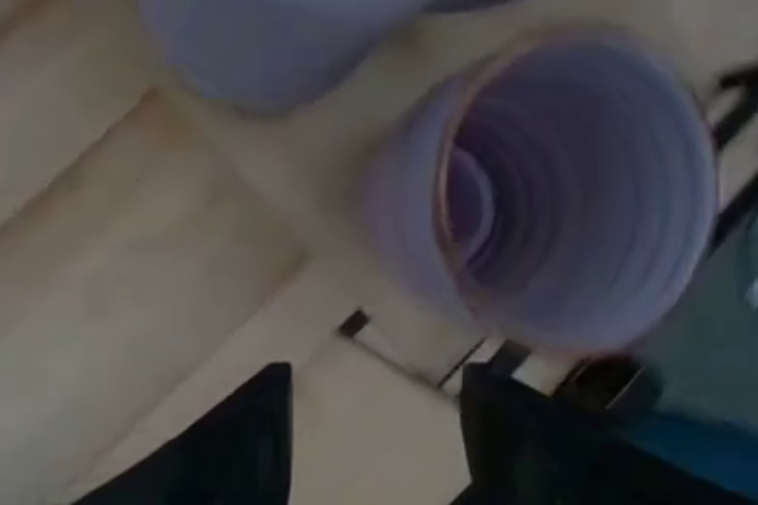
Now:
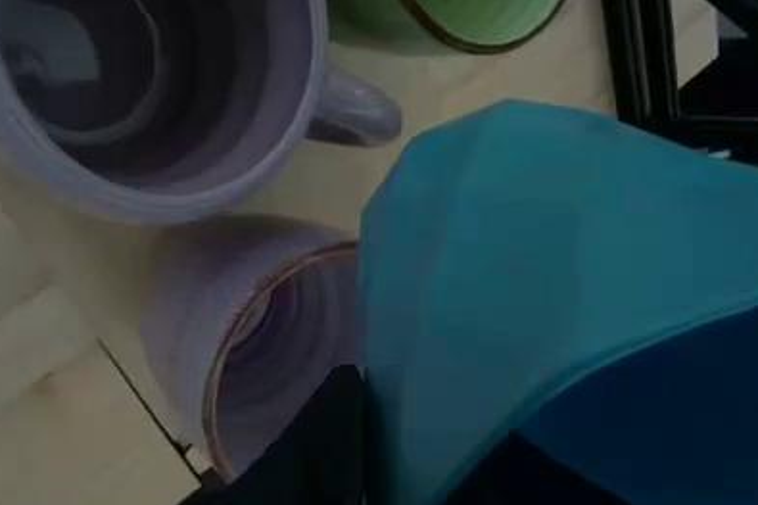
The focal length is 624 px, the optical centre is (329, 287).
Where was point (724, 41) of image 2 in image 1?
out of view
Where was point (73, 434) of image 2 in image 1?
[333, 432]
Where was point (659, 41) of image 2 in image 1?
out of view
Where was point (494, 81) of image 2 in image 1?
out of view
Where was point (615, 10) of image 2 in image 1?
out of view
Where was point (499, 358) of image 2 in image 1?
moved
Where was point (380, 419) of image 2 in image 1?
on the gripper
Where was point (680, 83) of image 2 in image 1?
out of view
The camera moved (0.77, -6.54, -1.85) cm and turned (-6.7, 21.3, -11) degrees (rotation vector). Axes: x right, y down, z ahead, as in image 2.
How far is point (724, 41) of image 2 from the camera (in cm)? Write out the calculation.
Same point in image 1: out of view, so can't triangulate
Estimated depth ≈ 69.7 cm
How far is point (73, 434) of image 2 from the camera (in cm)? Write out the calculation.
Same point in image 1: (333, 432)
Lens distortion: small
With the camera's turn undone = (333, 432) rotated by (6.7, -21.3, 11) degrees = (71, 339)
Shift in y = 339 - 434 = -95 px
Pixels from centre = 339 - 287 = 52 px
Depth = (focal length × move down - pixels from centre × move ahead) / shift = (624 × (-6.54) - 52 × (-1.85)) / (-95) = (-4080.96 - (-96.2)) / (-95) = -3984.76 / (-95) = 41.9 cm
